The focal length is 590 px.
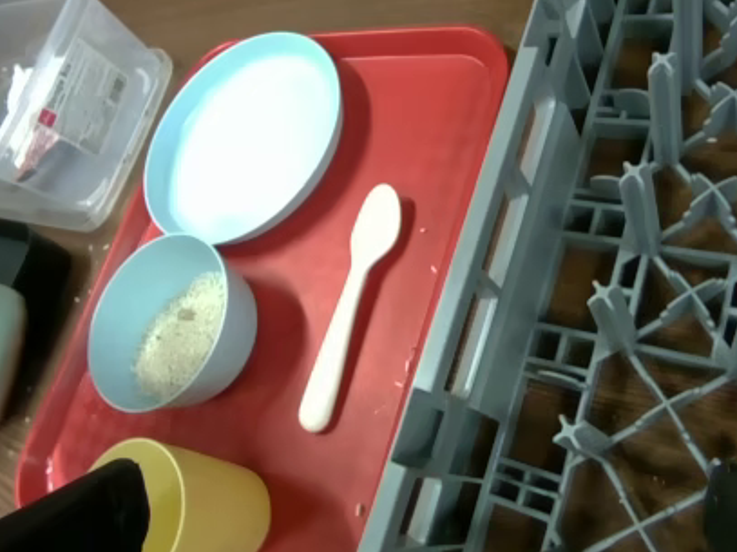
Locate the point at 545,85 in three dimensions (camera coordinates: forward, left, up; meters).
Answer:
(0.273, -0.085, 0.091)

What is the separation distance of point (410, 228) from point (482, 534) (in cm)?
18.2

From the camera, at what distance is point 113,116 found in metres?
0.523

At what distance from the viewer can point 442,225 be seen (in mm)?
360

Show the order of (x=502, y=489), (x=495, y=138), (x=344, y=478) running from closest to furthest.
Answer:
(x=495, y=138)
(x=502, y=489)
(x=344, y=478)

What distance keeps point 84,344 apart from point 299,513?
0.244 m

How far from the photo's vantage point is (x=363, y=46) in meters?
0.440

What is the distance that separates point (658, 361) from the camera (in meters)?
0.269

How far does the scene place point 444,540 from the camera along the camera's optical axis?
0.265 meters

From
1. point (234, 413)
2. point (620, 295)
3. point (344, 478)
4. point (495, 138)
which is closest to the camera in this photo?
point (620, 295)

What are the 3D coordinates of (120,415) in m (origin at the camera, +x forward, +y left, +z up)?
(0.440, 0.177, -0.100)

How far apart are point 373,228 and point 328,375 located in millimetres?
95

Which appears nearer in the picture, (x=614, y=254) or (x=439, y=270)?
(x=614, y=254)

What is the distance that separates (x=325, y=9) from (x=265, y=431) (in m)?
0.340

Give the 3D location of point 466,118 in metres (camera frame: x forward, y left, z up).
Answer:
(0.379, -0.064, 0.103)

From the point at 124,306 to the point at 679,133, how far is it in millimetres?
368

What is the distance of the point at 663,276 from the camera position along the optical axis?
278mm

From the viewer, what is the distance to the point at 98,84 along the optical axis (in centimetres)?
50.8

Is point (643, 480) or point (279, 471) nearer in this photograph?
point (643, 480)

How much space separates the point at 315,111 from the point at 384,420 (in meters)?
0.234

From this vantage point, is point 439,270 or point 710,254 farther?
point 439,270

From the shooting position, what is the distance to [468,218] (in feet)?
0.800

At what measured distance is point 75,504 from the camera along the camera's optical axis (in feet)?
0.262
